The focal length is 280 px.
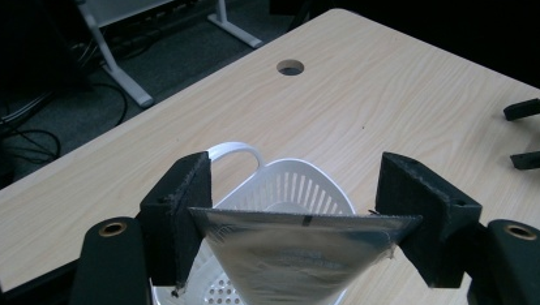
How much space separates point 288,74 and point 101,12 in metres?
1.38

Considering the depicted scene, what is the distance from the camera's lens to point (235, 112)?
1.433ft

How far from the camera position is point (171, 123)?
0.42 m

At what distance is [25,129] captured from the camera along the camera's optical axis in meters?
1.30

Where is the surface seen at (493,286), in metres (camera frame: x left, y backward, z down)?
(-0.048, -0.060, 0.029)

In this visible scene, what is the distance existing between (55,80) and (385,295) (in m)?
1.56

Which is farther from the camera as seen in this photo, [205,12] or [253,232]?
[205,12]

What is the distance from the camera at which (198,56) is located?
1620 millimetres

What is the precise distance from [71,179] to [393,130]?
44.6 cm

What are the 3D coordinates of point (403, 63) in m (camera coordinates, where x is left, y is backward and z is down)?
(-0.245, -0.515, -0.164)

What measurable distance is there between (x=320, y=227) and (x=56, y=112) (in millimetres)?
1685

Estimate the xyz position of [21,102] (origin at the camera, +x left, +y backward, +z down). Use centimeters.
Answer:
(122.7, -137.7, -24.8)

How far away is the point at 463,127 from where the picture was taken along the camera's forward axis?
42.1 cm

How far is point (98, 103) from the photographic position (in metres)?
1.40

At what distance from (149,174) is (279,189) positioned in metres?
0.19

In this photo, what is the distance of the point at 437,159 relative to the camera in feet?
1.26

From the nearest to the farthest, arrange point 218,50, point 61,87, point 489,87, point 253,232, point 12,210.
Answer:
point 253,232, point 12,210, point 489,87, point 61,87, point 218,50

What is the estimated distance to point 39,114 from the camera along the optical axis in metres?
1.36

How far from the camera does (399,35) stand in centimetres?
57.1

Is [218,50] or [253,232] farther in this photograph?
[218,50]

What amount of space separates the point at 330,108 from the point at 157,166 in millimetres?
268

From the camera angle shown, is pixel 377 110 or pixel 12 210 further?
pixel 377 110

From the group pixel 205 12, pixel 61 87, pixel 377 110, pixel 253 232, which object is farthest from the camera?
pixel 205 12
